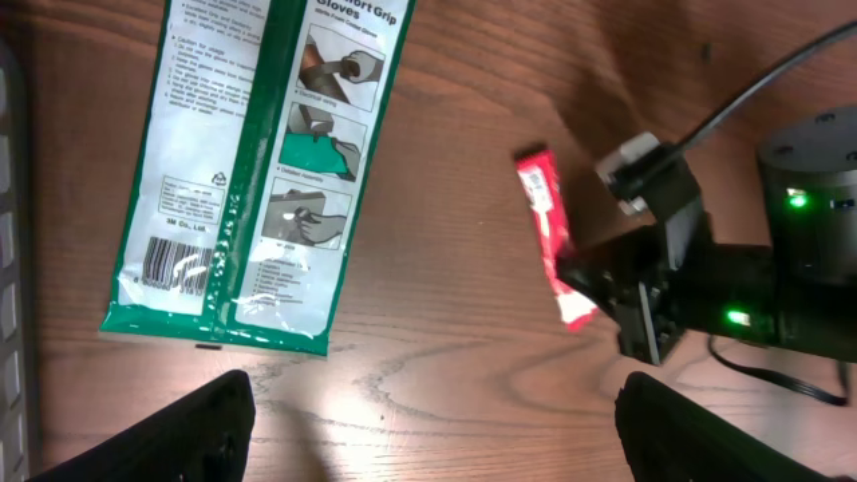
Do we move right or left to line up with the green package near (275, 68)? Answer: left
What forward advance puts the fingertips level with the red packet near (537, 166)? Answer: About 0.259 meters.
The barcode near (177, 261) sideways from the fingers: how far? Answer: Roughly 0.156 meters left.
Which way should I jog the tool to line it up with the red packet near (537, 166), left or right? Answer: Looks like right.
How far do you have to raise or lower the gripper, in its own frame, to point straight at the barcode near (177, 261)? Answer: Move the gripper 0.055 meters down.
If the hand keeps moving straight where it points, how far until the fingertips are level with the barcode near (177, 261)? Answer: About 0.161 meters.
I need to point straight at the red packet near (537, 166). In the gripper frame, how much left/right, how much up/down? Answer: Shift 0.082 meters right and 0.024 meters down.
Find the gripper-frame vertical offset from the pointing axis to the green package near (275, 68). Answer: The gripper should go 0.051 meters up.
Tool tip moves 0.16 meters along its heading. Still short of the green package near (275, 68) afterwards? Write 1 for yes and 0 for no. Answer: 1
